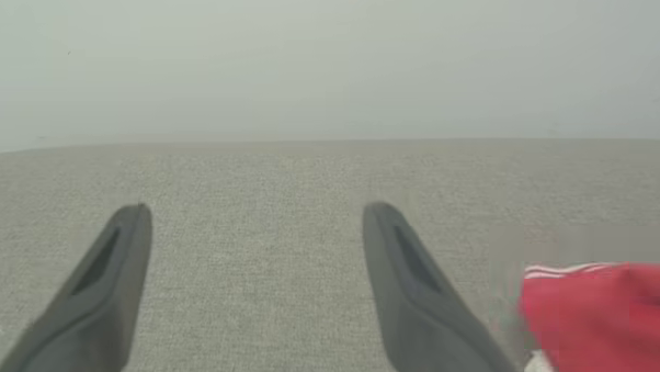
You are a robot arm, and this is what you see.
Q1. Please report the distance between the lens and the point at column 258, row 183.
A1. 422 millimetres.

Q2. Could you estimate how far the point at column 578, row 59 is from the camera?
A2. 644 millimetres.

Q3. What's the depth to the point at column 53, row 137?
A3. 686 millimetres.

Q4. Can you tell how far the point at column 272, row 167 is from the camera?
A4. 449 millimetres.

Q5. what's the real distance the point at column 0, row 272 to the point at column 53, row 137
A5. 416 millimetres.

